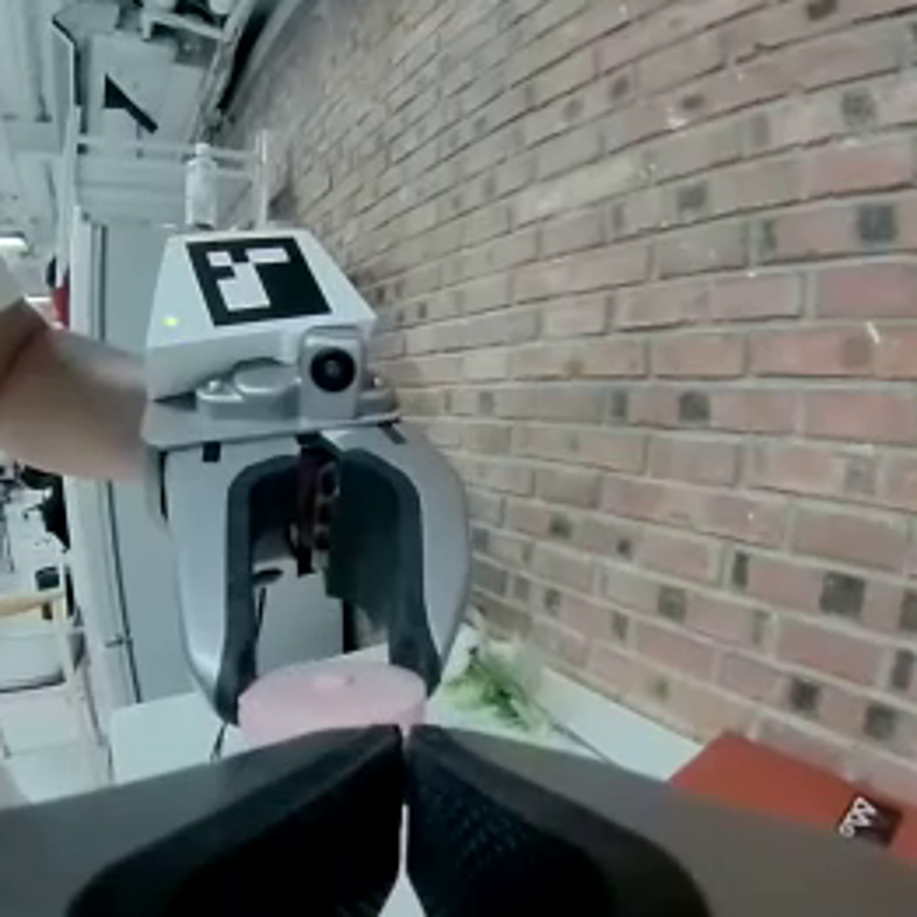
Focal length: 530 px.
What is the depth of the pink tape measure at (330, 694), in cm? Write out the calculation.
Actual size: about 4.8 cm
Opposite edges: (240, 704), (421, 686)
Apparent size = sqrt((421 - 240)^2 + (704 - 686)^2) = 182 px
Depth = focal length * actual size / apparent size = 530 * 4.8 / 182 = 14.0 cm
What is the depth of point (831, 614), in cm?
44.1
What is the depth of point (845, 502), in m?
0.43
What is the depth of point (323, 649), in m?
1.25
